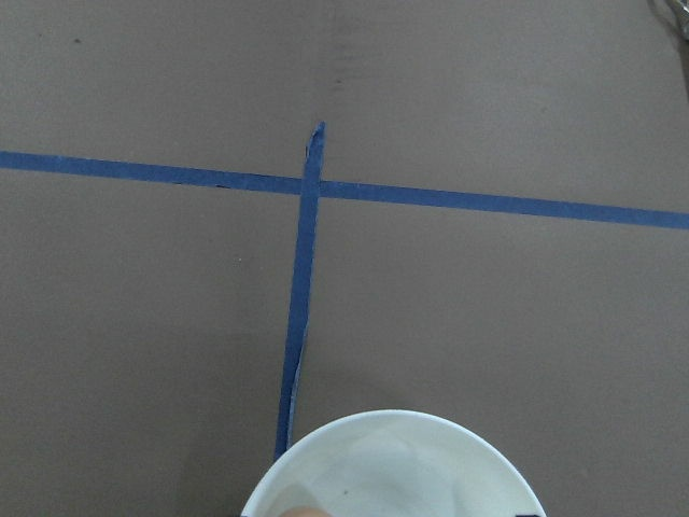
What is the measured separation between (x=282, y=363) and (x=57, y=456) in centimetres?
10.6

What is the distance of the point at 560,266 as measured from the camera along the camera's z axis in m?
0.27

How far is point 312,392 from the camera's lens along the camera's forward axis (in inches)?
9.30

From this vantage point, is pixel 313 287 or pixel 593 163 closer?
pixel 313 287

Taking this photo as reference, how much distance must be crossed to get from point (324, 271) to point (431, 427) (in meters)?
0.09

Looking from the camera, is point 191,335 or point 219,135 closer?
point 191,335

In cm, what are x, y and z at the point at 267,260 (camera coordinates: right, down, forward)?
(-3.9, -0.1, 25.5)

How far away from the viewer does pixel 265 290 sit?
0.819ft

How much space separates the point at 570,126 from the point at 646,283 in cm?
9.9

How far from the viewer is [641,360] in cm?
25.4

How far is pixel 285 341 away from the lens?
24.3cm

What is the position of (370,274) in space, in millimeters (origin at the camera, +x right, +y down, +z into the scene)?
(13, 7, 257)

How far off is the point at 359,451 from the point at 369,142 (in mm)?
162

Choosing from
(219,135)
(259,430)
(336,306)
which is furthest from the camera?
(219,135)

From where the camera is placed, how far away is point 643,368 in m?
0.25

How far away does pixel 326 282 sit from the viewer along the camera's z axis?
254 millimetres

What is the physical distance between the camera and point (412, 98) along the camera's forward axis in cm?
29.1

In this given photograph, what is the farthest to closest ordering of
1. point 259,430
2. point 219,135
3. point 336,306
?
point 219,135 > point 336,306 > point 259,430

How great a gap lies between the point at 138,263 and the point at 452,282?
15.9 centimetres

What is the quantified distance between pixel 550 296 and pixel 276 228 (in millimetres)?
147

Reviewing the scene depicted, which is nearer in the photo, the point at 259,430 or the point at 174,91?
the point at 259,430

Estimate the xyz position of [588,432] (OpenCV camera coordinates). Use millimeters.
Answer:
(118, 83, 241)

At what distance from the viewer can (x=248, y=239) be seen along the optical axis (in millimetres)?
257
